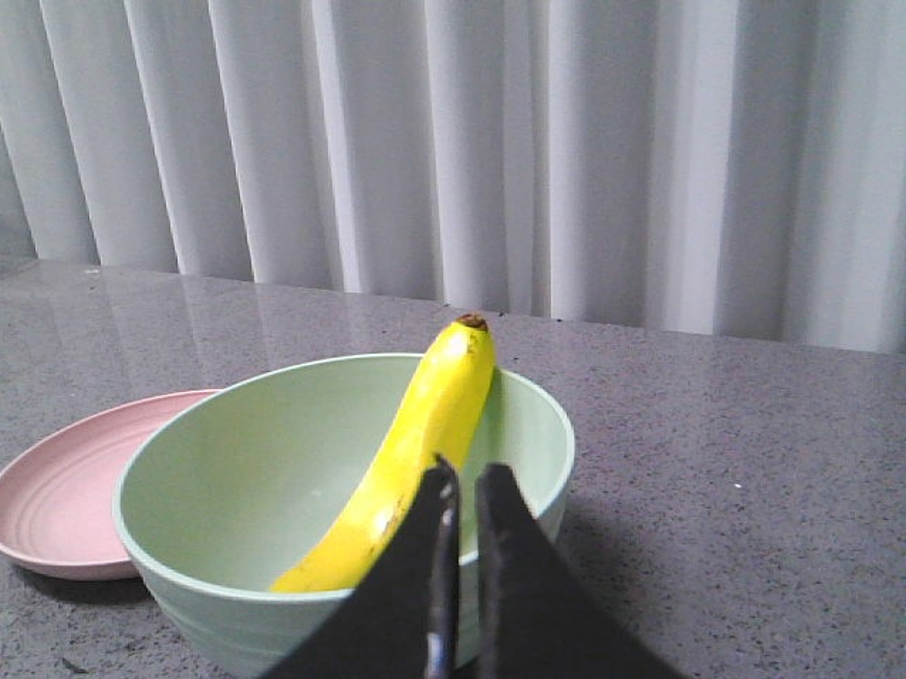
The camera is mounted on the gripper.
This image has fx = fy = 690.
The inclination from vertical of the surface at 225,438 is 16 degrees.
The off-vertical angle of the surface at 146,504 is 18 degrees.
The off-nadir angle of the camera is 68 degrees.
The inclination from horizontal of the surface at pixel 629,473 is 0 degrees.
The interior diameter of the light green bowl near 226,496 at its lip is 7 inches.
